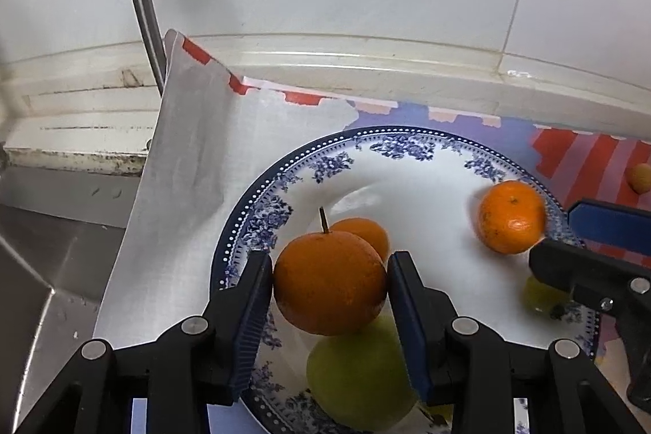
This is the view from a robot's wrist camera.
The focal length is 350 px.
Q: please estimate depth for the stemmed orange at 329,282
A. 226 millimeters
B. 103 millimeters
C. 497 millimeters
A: B
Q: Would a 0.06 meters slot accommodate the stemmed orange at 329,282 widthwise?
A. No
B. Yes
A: B
